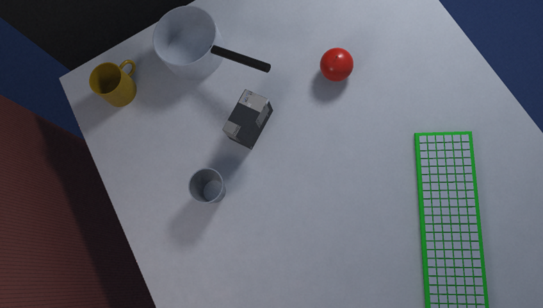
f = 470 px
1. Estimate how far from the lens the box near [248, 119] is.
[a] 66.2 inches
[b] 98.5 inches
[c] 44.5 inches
c
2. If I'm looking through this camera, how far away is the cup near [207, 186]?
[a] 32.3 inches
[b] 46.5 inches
b
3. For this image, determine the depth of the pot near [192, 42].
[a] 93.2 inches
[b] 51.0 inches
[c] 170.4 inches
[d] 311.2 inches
b
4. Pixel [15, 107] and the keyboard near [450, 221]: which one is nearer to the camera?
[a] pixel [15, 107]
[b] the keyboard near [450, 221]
b
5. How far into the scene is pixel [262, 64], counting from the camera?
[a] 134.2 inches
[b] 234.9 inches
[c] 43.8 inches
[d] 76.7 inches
c
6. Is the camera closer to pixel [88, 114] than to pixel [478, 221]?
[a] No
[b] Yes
a
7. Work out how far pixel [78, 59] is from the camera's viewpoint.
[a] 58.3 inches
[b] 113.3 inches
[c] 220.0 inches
a
